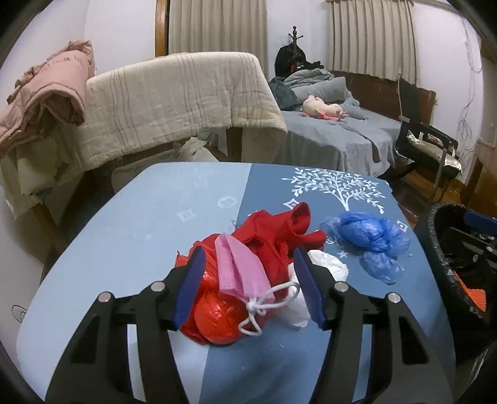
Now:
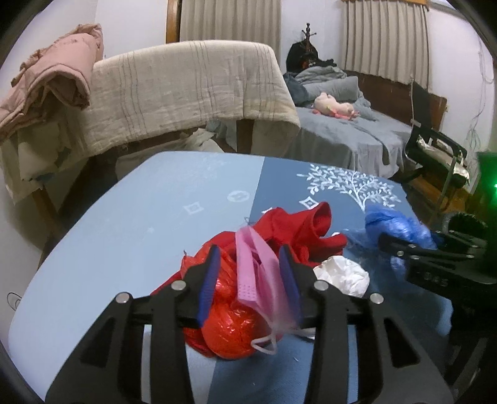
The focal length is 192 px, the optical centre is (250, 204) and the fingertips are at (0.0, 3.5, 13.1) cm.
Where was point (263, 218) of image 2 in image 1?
[248, 220]
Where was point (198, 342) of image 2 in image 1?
[192, 331]
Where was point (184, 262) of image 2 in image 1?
[177, 259]
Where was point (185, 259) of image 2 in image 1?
[178, 258]
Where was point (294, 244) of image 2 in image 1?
[275, 241]
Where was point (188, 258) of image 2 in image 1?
[181, 256]
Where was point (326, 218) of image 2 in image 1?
[305, 217]
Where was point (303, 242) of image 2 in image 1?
[282, 240]
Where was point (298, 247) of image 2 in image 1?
[278, 244]
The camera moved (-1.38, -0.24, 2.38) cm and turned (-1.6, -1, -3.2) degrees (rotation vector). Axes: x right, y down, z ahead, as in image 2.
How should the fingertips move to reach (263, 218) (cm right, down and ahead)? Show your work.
Match in image 1: (248, 220)
Lens distortion: too large to triangulate
Depth ~ 20.2 cm
Right of the camera = (x - centre x) * depth / focal length = (263 - 250) * 20.2 / 192 = 1.4 cm
Down from the camera = (y - centre y) * depth / focal length = (218 - 204) * 20.2 / 192 = 1.5 cm
Offset = (right, down, depth) - fingertips = (1.4, 1.5, 20.2) - (0.0, 3.5, 13.1) = (1.4, -2.0, 7.1) cm
Between the fingers? no
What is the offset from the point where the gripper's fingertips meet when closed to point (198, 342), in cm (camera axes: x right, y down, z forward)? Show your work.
Match in image 1: (192, 331)
Lens distortion: too large to triangulate
Depth ~ 11.4 cm
Right of the camera ~ -3.9 cm
Down from the camera ~ 10.6 cm
Offset = (right, down, depth) - fingertips = (-3.9, 10.6, 11.4) - (0.0, 3.5, 13.1) = (-3.9, 7.1, -1.7) cm
Between the fingers? no
